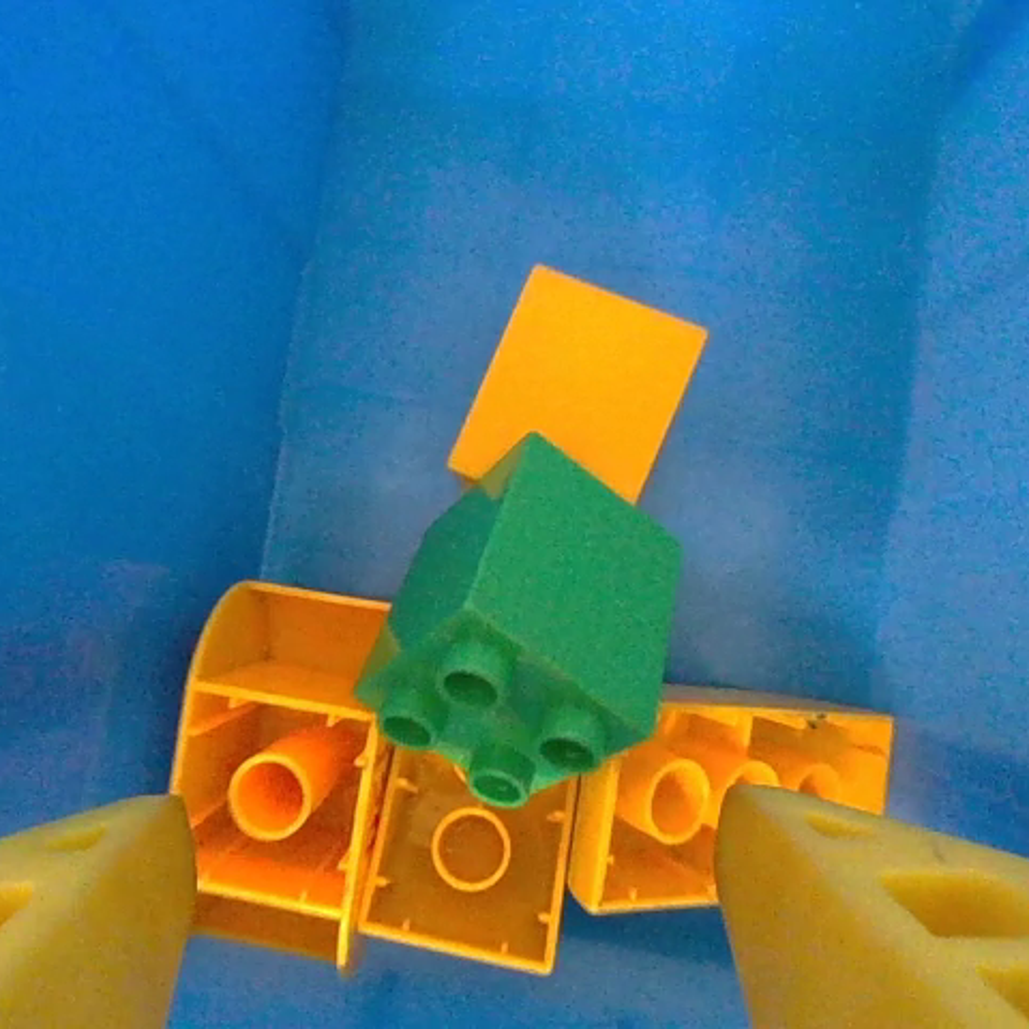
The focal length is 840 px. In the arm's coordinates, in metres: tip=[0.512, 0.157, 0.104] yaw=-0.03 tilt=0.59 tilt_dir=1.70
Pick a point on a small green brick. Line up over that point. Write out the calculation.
Small green brick: at (522, 644)
Going straight down, the gripper lands at: (473, 792)
Offset right in the picture: about 0.007 m
Offset up in the picture: about 0.020 m
Picture right, in the arm's axes = (cos(yaw), sin(yaw)) = (cos(-0.03), sin(-0.03)) = (1.000, -0.030)
Picture up, in the arm's axes = (-sin(yaw), cos(yaw)) = (0.030, 1.000)
Move = offset right * picture right + offset up * picture up = 0.007 * (1.000, -0.030) + 0.020 * (0.030, 1.000) = (0.008, 0.020) m
Target = tip + move = (0.512, 0.157) + (0.008, 0.020) = (0.520, 0.177) m
Distance to move = sqrt(0.008^2 + 0.020^2) = 0.022 m
Lined up before moving (within 0.02 m)? 0.022 >= 0.02, so no
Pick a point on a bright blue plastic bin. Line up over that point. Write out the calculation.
Bright blue plastic bin: at (136, 288)
Going straight down, the gripper lands at: (473, 792)
Offset right in the picture: about -0.044 m
Offset up in the picture: about 0.070 m
Picture right, in the arm's axes = (cos(yaw), sin(yaw)) = (cos(-0.03), sin(-0.03)) = (1.000, -0.030)
Picture up, in the arm's axes = (-sin(yaw), cos(yaw)) = (0.030, 1.000)
Move = offset right * picture right + offset up * picture up = -0.044 * (1.000, -0.030) + 0.070 * (0.030, 1.000) = (-0.042, 0.071) m
Target = tip + move = (0.512, 0.157) + (-0.042, 0.071) = (0.470, 0.228) m
Distance to move = sqrt((-0.042)^2 + 0.071^2) = 0.082 m
Lined up before moving (within 0.02 m)? 0.082 >= 0.02, so no
